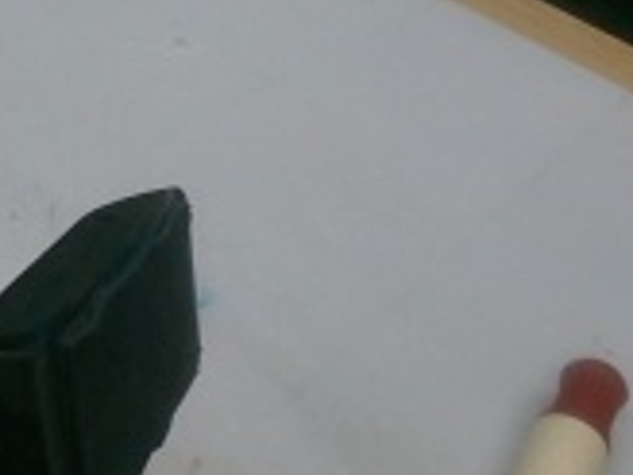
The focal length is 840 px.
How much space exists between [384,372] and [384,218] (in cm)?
7.5

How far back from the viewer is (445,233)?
1.042ft

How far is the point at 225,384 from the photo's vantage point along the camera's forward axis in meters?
0.251

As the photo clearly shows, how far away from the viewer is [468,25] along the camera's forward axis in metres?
0.448

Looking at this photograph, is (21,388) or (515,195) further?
(515,195)

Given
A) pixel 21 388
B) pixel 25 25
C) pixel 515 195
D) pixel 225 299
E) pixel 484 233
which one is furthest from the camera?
pixel 25 25

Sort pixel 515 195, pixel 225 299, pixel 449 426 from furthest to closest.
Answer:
1. pixel 515 195
2. pixel 225 299
3. pixel 449 426

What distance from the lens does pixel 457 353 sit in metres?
0.273

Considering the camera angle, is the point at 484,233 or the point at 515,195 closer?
the point at 484,233

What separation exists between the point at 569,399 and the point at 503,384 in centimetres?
2.2

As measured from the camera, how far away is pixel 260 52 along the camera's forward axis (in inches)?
15.44

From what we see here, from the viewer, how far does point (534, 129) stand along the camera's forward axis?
381 millimetres

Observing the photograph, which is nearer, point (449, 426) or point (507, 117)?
point (449, 426)

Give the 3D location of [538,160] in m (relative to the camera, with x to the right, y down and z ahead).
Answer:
(0.099, -0.034, 0.363)

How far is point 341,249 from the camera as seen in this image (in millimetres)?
302

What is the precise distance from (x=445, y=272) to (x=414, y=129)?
0.292 feet

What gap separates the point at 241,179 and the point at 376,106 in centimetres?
8.5

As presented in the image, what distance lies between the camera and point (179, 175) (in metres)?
0.318

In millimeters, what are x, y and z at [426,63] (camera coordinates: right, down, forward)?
(55, -86, 410)

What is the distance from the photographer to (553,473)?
0.233m

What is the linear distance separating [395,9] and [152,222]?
0.381 meters

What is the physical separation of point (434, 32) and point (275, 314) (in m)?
0.222

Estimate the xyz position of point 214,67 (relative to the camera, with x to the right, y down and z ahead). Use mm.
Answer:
(-44, -75, 377)
